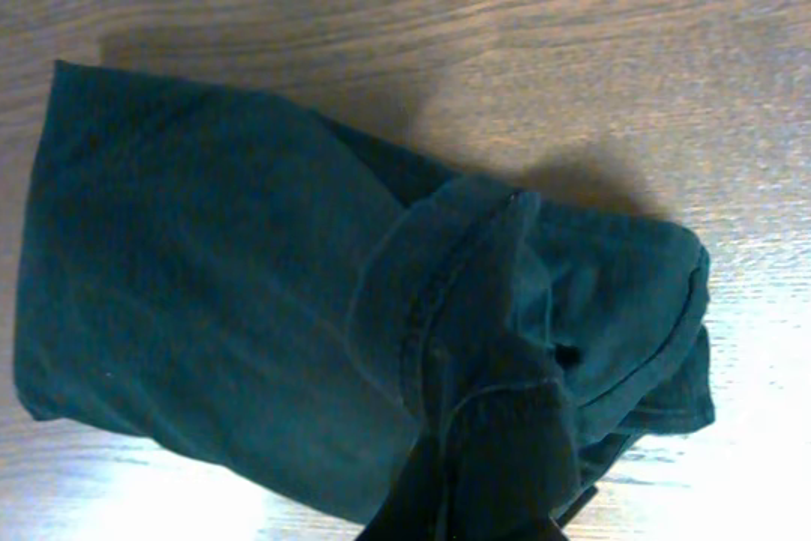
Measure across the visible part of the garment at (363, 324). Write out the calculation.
True span ≈ 26.8 cm
Edge pixels: (26, 216), (694, 430)
Span in pixels = √((694 - 26)² + (430 - 216)²) = 701 px
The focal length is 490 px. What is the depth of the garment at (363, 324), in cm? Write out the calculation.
Distance from the camera = focal length × true span / span in pixels = 490 × 26.8 / 701 = 18.7 cm
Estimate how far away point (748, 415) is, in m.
0.175
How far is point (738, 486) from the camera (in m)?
0.180
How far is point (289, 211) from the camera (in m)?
0.173
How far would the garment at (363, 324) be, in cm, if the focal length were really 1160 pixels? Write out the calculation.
Distance from the camera = focal length × true span / span in pixels = 1160 × 26.8 / 701 = 44.3 cm
